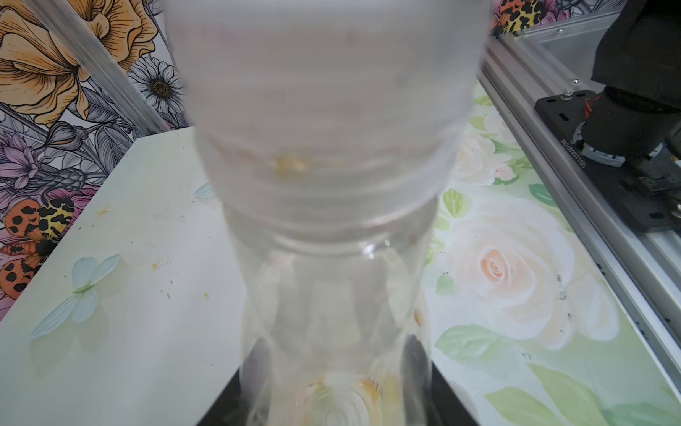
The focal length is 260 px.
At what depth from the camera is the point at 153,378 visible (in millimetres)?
263

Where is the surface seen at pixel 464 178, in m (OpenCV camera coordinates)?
(0.153, -0.040, 0.317)

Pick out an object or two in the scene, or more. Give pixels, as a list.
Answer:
- small clear plastic bottle (330, 260)

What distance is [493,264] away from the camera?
25.2 cm

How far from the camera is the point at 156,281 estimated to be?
1.093 feet

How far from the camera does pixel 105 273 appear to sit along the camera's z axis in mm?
361

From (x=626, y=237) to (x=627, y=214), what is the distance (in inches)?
0.88

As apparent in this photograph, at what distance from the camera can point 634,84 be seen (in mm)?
210

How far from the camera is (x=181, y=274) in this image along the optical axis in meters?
0.331

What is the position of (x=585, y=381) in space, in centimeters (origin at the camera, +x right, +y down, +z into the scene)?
(17.9, 11.5, 19.2)

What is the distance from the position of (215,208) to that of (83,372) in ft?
0.719

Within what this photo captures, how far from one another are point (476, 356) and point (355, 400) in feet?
0.653

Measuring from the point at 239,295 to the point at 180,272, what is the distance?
100mm

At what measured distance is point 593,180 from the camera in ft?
0.894

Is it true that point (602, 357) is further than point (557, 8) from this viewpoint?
No

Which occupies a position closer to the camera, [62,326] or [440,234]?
[440,234]

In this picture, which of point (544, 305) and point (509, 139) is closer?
point (544, 305)

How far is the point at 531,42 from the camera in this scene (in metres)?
0.446
